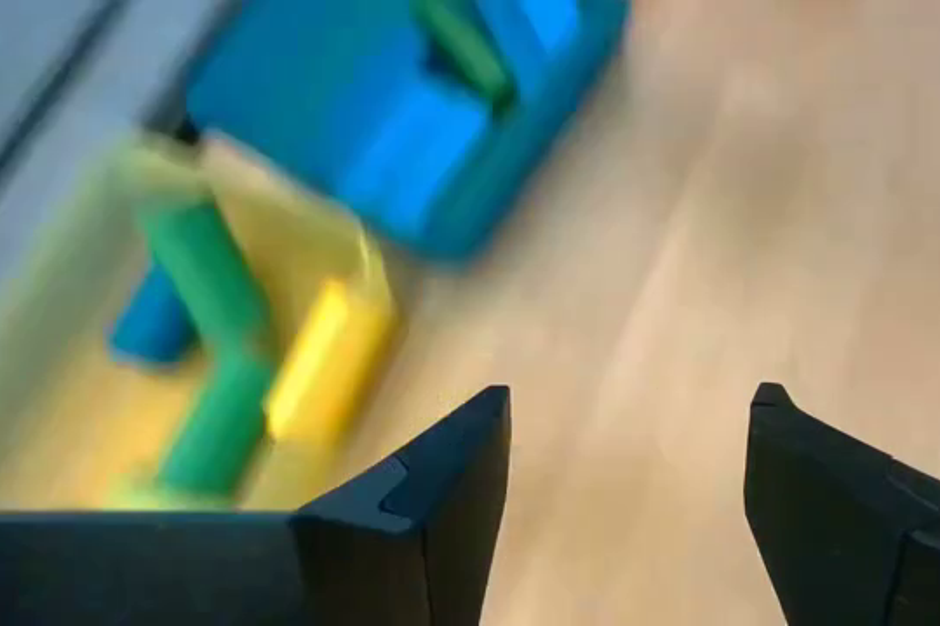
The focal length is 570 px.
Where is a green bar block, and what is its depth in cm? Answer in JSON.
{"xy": [209, 458], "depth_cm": 22.1}
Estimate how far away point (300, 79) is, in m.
0.26
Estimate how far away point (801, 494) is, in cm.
7.8
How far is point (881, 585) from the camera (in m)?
0.06
